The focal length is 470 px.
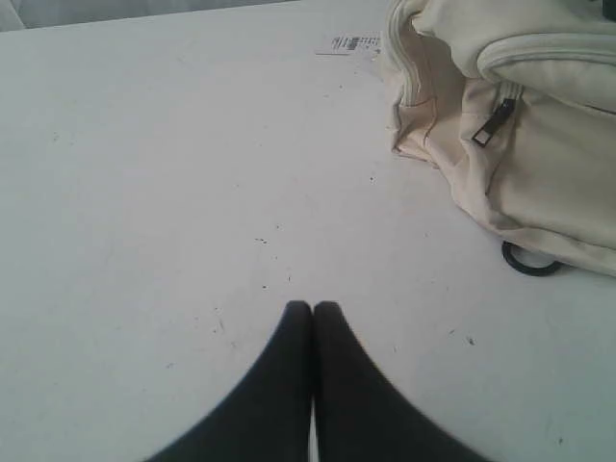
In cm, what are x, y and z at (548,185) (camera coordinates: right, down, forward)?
(14.9, -1.5, 29.5)

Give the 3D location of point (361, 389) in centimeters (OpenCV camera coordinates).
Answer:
(0.9, 2.9, 7.8)

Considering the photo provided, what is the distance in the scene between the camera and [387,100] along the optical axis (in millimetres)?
459

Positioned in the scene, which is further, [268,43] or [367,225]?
[268,43]

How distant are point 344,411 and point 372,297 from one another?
0.725ft

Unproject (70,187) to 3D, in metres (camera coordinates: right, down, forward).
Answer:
(-0.201, -0.019, 0.407)

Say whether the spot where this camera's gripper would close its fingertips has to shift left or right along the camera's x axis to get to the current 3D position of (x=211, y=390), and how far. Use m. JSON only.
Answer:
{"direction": "left", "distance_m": 0.052}

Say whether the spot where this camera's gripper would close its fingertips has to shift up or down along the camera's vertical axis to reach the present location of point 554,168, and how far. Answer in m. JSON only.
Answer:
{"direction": "up", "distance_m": 0.057}

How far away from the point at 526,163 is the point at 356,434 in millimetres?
287

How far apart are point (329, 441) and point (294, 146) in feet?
1.187

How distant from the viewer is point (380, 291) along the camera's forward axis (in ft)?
0.956

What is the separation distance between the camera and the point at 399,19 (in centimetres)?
30.9

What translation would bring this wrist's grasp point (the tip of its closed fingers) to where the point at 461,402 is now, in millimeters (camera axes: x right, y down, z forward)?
(75, 64, 117)

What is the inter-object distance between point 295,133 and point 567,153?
22.3cm

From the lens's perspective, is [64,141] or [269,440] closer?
[269,440]

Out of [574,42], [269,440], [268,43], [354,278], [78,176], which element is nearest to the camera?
[269,440]

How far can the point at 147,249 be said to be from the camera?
1.114 feet

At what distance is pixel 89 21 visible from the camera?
0.794 metres

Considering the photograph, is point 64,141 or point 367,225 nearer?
point 367,225

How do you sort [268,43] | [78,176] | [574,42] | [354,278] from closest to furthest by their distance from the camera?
[574,42] → [354,278] → [78,176] → [268,43]

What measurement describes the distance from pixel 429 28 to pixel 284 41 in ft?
1.079

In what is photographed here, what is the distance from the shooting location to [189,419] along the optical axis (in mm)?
243

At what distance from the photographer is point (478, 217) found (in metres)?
0.312

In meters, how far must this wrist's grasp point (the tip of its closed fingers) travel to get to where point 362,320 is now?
0.164

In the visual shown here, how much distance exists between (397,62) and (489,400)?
8.84 inches

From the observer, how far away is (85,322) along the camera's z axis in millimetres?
296

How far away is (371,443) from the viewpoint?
0.207 ft
